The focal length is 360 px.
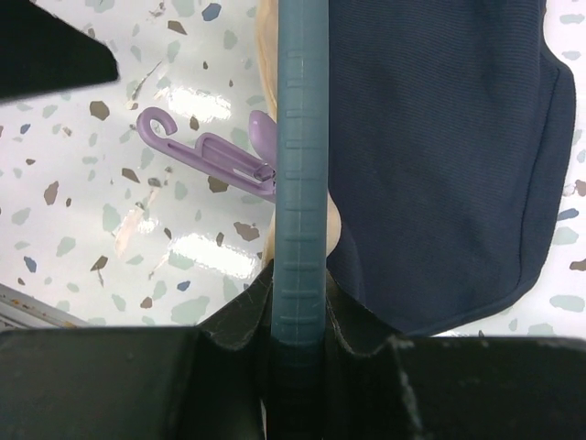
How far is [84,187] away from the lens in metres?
0.290

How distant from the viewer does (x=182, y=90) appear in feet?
0.901

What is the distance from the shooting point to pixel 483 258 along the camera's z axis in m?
0.236

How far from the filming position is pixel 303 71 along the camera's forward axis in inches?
3.35

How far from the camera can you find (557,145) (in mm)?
222

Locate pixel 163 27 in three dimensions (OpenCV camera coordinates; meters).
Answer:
(-0.106, -0.153, 0.276)

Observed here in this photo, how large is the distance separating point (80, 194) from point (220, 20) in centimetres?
17.7

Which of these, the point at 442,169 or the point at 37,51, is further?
the point at 442,169

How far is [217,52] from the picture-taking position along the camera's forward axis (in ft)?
0.885

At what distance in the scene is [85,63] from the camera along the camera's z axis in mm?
137

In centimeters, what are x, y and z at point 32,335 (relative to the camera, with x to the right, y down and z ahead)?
(-2.6, 1.1, 3.4)

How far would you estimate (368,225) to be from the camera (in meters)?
0.249

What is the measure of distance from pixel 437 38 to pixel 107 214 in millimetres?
276

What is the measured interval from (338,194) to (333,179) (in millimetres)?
11

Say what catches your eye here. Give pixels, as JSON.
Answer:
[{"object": "teal hanger", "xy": [301, 137]}]

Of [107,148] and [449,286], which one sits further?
[107,148]

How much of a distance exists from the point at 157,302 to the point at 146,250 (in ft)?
0.138

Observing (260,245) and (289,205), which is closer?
(289,205)
